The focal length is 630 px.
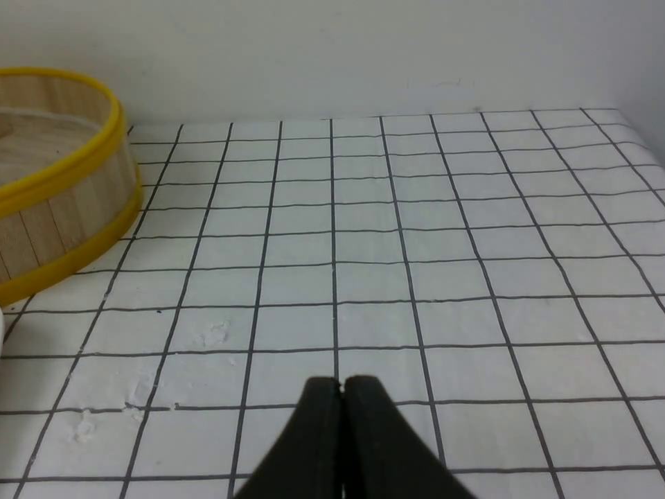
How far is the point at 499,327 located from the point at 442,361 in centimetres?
4.3

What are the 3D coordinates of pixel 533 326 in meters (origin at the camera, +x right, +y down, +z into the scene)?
(0.111, 0.042, 0.348)

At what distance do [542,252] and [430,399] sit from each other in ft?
0.487

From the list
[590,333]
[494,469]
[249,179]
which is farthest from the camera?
[249,179]

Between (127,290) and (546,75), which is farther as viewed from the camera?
(546,75)

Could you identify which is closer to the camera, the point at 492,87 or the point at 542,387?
the point at 542,387

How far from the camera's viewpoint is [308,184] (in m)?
0.493

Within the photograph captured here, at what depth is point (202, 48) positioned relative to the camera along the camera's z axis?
1.834 ft

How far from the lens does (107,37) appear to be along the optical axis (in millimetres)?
552

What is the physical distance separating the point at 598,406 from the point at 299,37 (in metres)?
0.395

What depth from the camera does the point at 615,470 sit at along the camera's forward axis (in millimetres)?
270

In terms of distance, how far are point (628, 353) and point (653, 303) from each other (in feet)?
0.158

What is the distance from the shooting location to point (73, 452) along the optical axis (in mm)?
289

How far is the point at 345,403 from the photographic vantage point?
0.335 ft

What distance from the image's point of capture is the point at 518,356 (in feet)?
1.081

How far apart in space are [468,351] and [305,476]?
266 millimetres

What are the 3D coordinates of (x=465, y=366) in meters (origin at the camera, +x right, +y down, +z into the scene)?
(0.069, 0.061, 0.325)

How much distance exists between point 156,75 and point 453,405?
1.374 ft

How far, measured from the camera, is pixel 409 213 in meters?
0.452

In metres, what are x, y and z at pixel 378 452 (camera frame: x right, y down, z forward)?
(0.006, 0.028, 0.086)

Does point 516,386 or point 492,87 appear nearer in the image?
point 516,386

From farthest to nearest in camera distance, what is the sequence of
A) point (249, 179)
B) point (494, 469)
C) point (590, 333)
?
point (249, 179)
point (590, 333)
point (494, 469)

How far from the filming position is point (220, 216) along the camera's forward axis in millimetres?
461
